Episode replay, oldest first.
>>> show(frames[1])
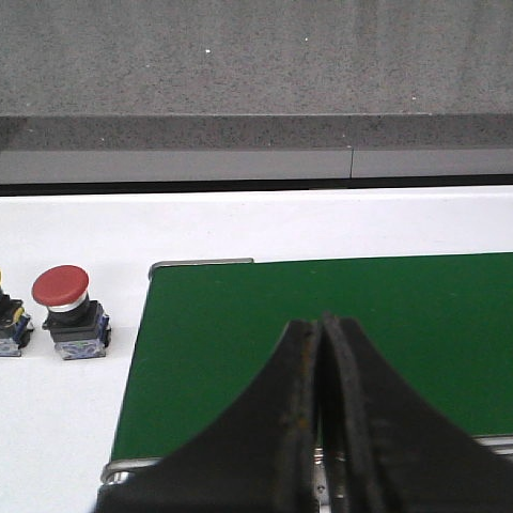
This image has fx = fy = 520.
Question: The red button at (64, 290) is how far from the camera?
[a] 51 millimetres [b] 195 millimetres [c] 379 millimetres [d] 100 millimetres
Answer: c

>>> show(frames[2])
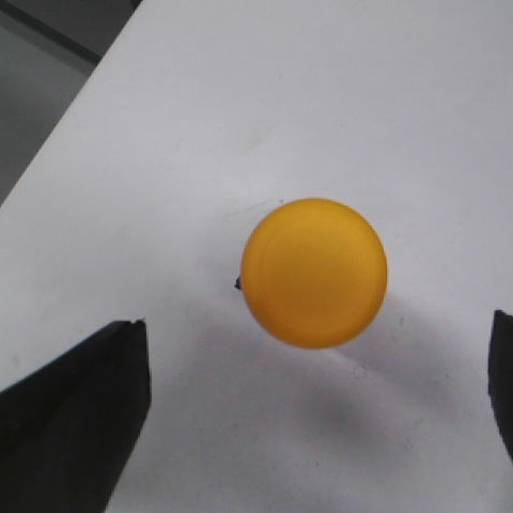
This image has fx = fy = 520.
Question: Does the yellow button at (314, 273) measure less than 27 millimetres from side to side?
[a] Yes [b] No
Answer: b

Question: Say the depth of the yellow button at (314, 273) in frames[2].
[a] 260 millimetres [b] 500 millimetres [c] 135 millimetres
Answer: c

